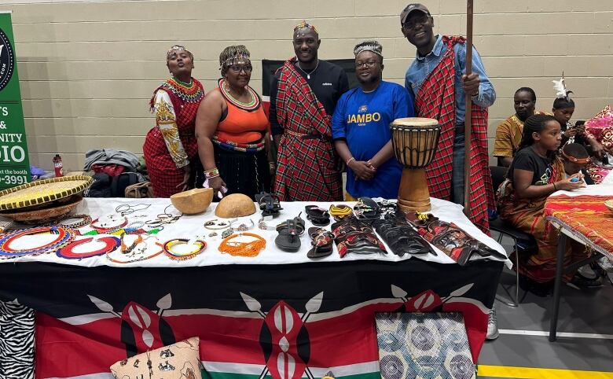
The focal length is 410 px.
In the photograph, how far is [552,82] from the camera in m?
3.96

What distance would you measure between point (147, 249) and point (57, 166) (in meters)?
3.32

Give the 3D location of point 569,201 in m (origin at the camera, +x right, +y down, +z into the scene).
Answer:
(1.41, 0.07, 2.20)

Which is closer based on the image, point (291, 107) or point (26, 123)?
point (291, 107)

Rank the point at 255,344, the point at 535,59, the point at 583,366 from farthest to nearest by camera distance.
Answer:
the point at 535,59
the point at 583,366
the point at 255,344

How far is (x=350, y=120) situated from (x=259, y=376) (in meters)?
1.37

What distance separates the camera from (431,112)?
2180 mm

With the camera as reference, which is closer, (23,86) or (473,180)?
(473,180)

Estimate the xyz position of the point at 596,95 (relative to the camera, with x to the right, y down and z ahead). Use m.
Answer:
(2.81, -0.91, 3.97)

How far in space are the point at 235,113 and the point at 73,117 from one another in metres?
2.84

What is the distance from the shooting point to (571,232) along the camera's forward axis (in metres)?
1.94

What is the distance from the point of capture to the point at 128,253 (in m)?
1.52

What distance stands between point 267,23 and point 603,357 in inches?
144

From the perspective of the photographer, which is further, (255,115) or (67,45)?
(67,45)

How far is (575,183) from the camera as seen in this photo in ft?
7.83

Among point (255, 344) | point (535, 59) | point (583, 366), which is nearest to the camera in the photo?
point (255, 344)

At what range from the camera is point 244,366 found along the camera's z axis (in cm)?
159

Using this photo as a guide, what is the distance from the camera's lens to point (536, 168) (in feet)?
8.34

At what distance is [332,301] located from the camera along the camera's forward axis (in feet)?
4.95

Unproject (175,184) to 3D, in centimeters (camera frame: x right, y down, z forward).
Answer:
(-89, -3, 280)

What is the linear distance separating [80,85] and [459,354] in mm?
4357

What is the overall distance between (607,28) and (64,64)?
5.31m

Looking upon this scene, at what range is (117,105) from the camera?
14.0ft
